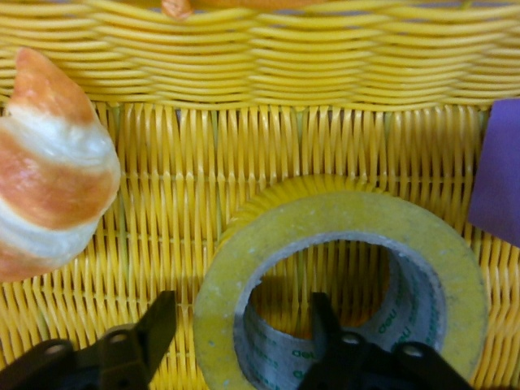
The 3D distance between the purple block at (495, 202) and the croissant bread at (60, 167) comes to 180 millimetres.
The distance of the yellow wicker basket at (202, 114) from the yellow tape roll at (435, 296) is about 127 millimetres.
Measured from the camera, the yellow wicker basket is 151 millimetres away.
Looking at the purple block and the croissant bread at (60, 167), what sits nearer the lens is the croissant bread.
